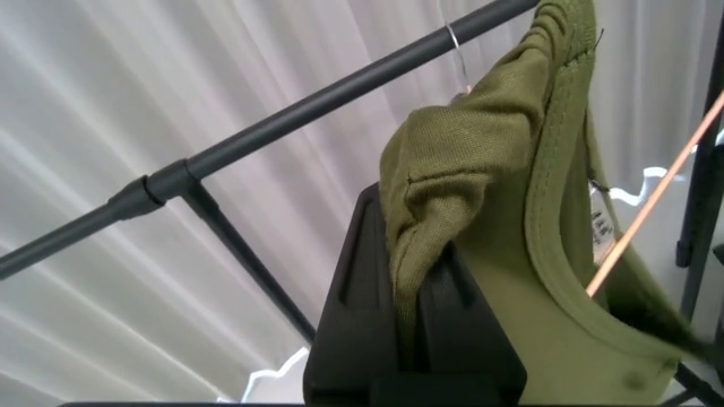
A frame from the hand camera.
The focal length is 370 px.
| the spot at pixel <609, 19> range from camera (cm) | 106.5 |
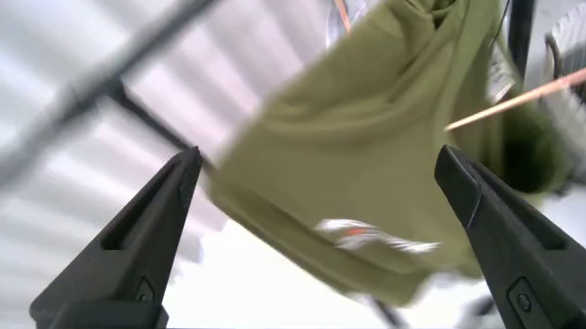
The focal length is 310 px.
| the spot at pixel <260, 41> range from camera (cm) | 106.3 |
